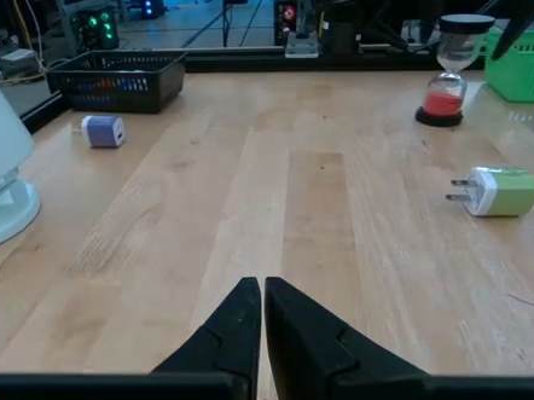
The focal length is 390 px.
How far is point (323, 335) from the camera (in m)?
0.071
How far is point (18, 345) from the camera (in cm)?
20.4
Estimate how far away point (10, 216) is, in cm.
29.2
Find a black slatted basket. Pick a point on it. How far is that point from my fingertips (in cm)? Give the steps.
Where the fingertips would meet: pixel (258, 290), depth ≈ 11.0 cm
Black slatted basket: pixel (106, 80), depth ≈ 46.5 cm
Ahead = object depth - fingertip depth = 46.5 - 11.0 = 35.5 cm
Right of the fingertips ≈ -14.7 cm
Down from the fingertips ≈ -18.8 cm
Straight-line distance = √(ahead² + right² + down²) = √(35.5² + (-14.7)² + (-18.8)²) = 42.8 cm
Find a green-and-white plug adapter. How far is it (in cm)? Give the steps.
Pixel: (501, 187)
Edges: (492, 167), (492, 215)
Size in the image = 215 - 167 = 48 px
Actual size ≈ 3.2 cm
Depth = focal length × actual size / size in the image = 390 × 3.2 / 48 = 26.0 cm
